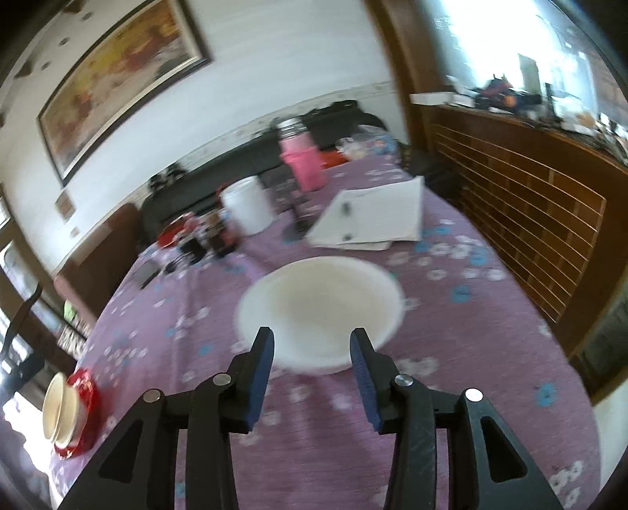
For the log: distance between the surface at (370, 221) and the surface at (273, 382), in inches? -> It comes to 11.1 in.
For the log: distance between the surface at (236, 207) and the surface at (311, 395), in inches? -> It comes to 15.5 in.
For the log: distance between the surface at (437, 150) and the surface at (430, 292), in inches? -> It comes to 47.6 in.
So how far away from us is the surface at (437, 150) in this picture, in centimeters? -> Estimated at 107.4 cm.
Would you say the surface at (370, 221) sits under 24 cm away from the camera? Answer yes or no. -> no
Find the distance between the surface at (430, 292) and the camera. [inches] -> Maybe 9.9 in.
